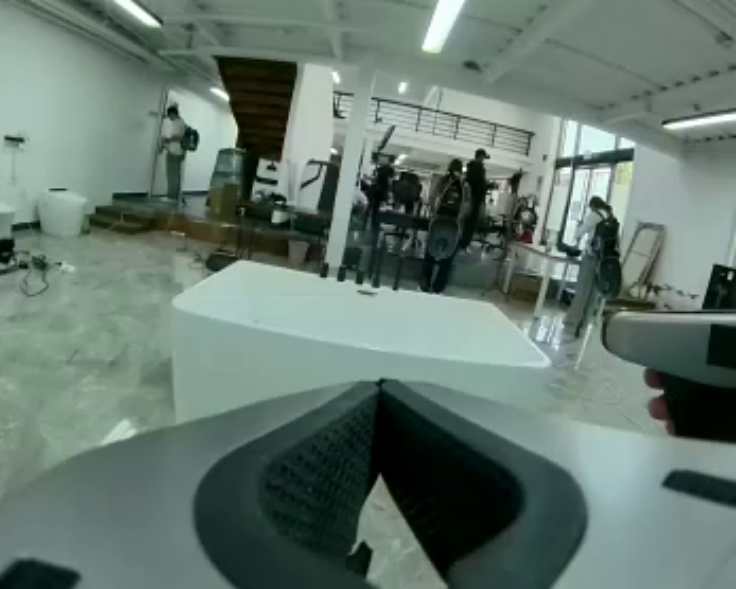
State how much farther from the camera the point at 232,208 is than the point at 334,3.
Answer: 225 centimetres.
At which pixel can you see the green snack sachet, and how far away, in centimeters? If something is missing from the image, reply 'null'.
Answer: null
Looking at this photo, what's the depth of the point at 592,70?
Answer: 276 centimetres.
